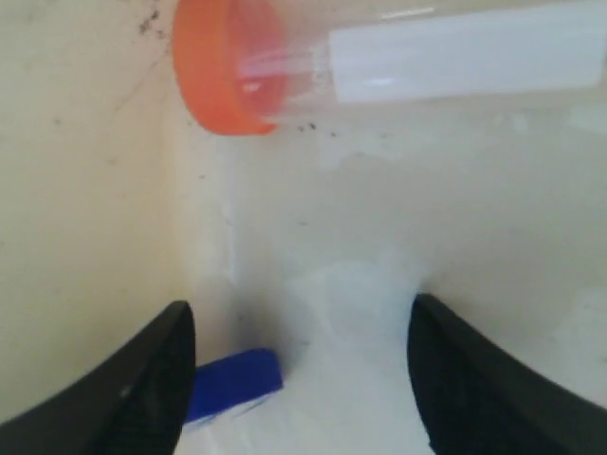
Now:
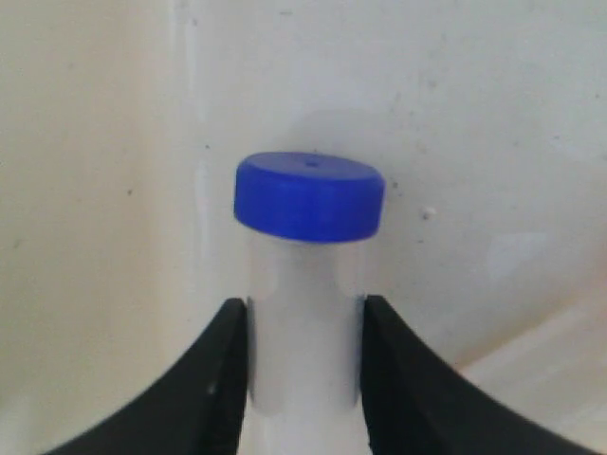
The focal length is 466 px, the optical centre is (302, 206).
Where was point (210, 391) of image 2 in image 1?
on the gripper
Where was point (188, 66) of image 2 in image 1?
[206, 258]
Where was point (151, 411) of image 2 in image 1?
on the gripper
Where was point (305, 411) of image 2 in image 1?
out of view
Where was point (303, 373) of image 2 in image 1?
out of view
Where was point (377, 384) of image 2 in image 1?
on the gripper
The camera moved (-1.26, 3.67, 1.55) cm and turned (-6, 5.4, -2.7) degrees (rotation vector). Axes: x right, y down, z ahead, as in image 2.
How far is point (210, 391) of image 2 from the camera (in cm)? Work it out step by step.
In image 1: it moves with the camera, so can't triangulate
Depth by eye ~ 7.5 cm
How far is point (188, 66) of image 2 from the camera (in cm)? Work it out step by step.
In image 1: (206, 258)
Lens distortion: small
With the camera's turn undone = (206, 258) rotated by (6, -5.4, 2.7) degrees = (159, 204)
Parallax in y = 204 - 66 = 138 px
Pixels from centre = 204 - 206 = -2 px
Depth = (focal length * move down - pixels from centre * move ahead) / parallax = (466 * 3.67 - (-2) * 1.55) / 138 = (1710.22 - (-3.1)) / 138 = 1713.32 / 138 = 12.4 cm
